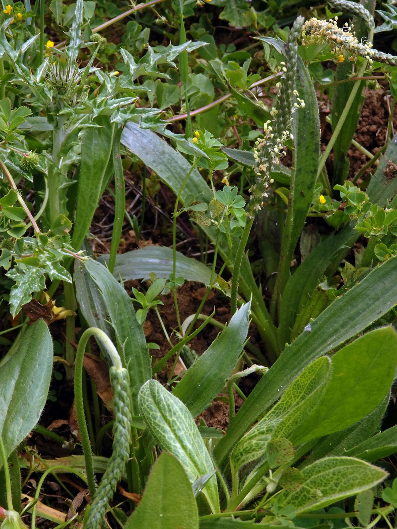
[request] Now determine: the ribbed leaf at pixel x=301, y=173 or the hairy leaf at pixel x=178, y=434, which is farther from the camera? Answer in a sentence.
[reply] Ranking the ribbed leaf at pixel x=301, y=173 and the hairy leaf at pixel x=178, y=434 by depth, the farther comes out as the ribbed leaf.
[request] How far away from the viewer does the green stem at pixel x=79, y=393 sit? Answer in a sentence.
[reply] The green stem at pixel x=79, y=393 sits 23.5 cm from the camera.
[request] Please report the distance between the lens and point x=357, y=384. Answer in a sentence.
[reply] By my estimate, point x=357, y=384 is 23.8 cm from the camera.
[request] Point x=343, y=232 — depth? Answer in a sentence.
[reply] From the viewpoint of this photo, point x=343, y=232 is 33.9 cm away.
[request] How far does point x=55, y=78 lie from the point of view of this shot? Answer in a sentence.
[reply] In this image, the depth of point x=55, y=78 is roughly 27.7 cm.
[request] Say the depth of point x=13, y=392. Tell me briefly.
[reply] The range from the camera to point x=13, y=392 is 26.4 cm.
